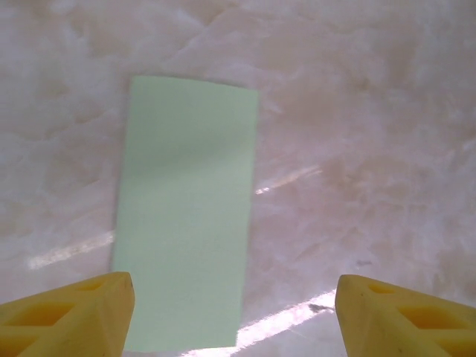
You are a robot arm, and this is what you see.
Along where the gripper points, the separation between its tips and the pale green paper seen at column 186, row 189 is 128 millimeters.
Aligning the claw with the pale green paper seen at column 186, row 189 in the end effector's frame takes 37 millimeters left and 31 millimeters down.
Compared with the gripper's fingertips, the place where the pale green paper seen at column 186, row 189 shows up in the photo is higher.
